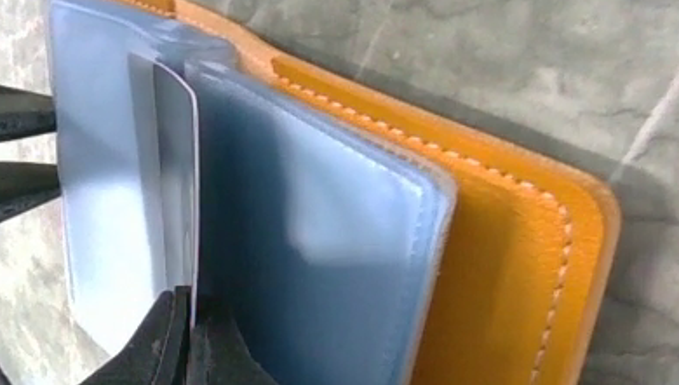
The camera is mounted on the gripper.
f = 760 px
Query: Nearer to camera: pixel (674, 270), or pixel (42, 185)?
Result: pixel (674, 270)
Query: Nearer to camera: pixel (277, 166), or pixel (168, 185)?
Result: pixel (277, 166)
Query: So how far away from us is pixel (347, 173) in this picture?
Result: 4.1 in
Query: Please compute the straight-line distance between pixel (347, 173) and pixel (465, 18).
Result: 1.0 in
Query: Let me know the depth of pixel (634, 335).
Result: 3.7 in
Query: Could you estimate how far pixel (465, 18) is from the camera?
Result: 4.0 in
